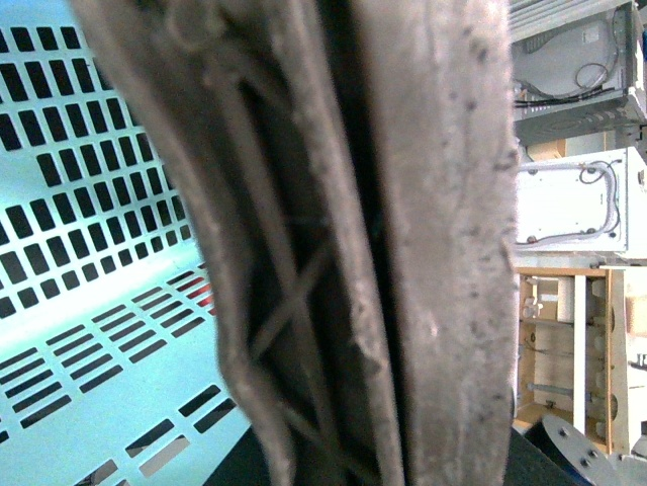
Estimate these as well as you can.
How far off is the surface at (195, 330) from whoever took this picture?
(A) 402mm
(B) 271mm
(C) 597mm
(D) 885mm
B
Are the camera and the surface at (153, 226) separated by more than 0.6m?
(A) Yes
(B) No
B
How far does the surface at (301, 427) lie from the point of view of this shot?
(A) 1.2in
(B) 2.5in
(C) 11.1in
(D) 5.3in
B
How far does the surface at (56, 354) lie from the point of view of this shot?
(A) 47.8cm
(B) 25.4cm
B
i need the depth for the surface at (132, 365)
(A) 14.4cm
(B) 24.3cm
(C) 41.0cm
B
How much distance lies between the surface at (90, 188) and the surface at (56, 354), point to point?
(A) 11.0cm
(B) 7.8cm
A
